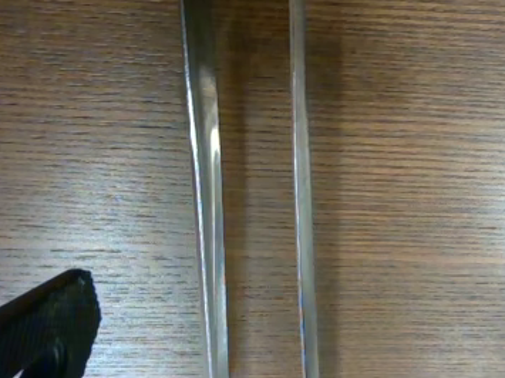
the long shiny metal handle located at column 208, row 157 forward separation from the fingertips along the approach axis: 3.5 cm
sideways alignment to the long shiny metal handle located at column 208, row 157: left 2.8 cm
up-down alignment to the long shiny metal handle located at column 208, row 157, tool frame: up 1.2 cm
